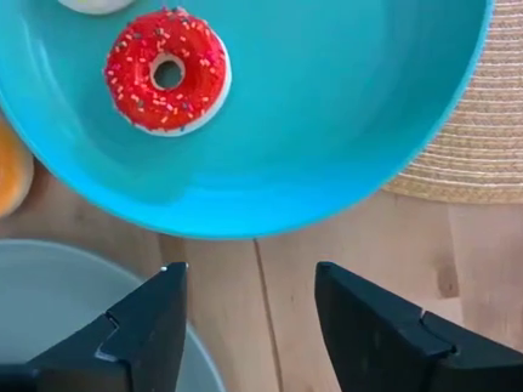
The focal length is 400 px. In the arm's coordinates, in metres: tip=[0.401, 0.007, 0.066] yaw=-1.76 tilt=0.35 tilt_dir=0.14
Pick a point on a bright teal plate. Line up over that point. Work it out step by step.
Bright teal plate: at (345, 134)
Going straight down, the gripper lands at: (263, 255)
Gap right in the picture ≈ 0.036 m
Gap up in the picture ≈ 0.054 m
Picture right, in the arm's axes = (cos(yaw), sin(yaw)) = (cos(-1.76), sin(-1.76)) = (-0.188, -0.982)
Picture up, in the arm's axes = (-sin(yaw), cos(yaw)) = (0.982, -0.188)
Move = gap right · picture right + gap up · picture up = 0.036 · (-0.188, -0.982) + 0.054 · (0.982, -0.188) = (0.046, -0.046) m
New position = tip + move = (0.401, 0.007) + (0.046, -0.046) = (0.447, -0.039) m
Distance to move = √(0.046² + (-0.046)²) = 0.065 m
Lined up to begin with (within 0.02 m)? 0.065 ≥ 0.02, so no
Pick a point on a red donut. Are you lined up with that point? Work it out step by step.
Red donut: at (168, 70)
Going straight down, the gripper lands at: (263, 255)
Gap right in the picture ≈ -0.038 m
Gap up in the picture ≈ 0.077 m
Picture right, in the arm's axes = (cos(yaw), sin(yaw)) = (cos(-1.76), sin(-1.76)) = (-0.188, -0.982)
Picture up, in the arm's axes = (-sin(yaw), cos(yaw)) = (0.982, -0.188)
Move = gap right · picture right + gap up · picture up = -0.038 · (-0.188, -0.982) + 0.077 · (0.982, -0.188) = (0.083, 0.023) m
New position = tip + move = (0.401, 0.007) + (0.083, 0.023) = (0.484, 0.030) m
Distance to move = √(0.083² + 0.023²) = 0.086 m
Lined up (within 0.02 m)? 0.086 ≥ 0.02, so no
